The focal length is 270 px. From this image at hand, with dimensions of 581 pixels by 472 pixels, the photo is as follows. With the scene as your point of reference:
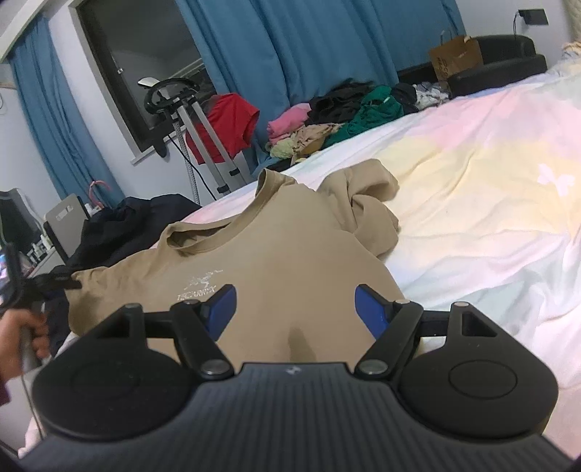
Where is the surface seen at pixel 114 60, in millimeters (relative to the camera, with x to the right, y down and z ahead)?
(-1304, -1216, 1331)

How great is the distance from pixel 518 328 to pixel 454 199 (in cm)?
17.8

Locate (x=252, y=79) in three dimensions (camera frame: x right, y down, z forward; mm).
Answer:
(-232, -801, 1285)

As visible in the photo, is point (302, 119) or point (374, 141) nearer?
point (374, 141)

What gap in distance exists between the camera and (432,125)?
0.41m

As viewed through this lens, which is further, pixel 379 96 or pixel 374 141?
pixel 379 96

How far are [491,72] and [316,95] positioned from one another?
914 millimetres

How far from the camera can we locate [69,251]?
3.340 ft

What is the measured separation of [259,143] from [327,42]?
70.2 centimetres

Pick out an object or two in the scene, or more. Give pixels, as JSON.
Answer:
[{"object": "tan cotton T-shirt", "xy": [291, 254]}]

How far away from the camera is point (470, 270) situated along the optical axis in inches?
8.16

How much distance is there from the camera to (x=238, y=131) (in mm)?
1155

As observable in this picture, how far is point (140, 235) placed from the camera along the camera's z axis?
1.679 feet

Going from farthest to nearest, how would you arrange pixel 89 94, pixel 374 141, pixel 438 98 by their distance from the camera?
pixel 89 94 → pixel 438 98 → pixel 374 141

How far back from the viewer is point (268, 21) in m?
1.16

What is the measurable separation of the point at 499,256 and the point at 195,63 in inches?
73.81

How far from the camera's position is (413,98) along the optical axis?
3.367ft

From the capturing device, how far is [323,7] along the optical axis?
1143 millimetres
